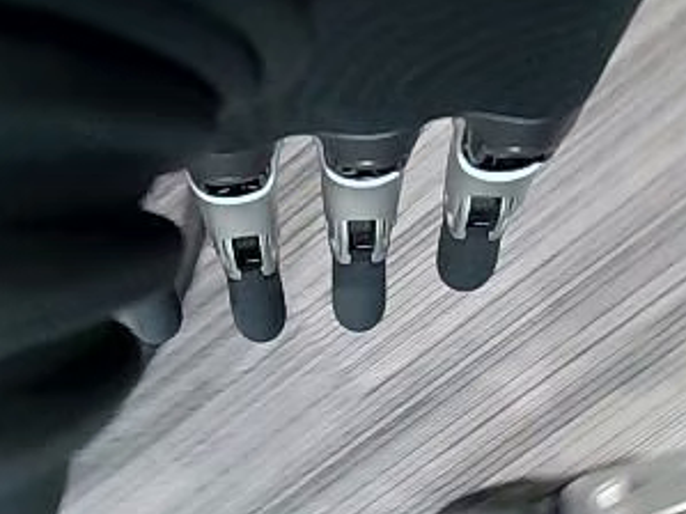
* **measured depth of the surface at [473, 379]:** 600mm
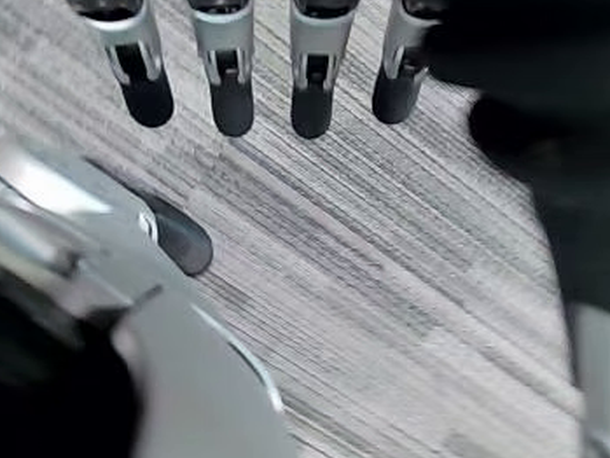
* **measured depth of the surface at [392, 427]:** 683mm
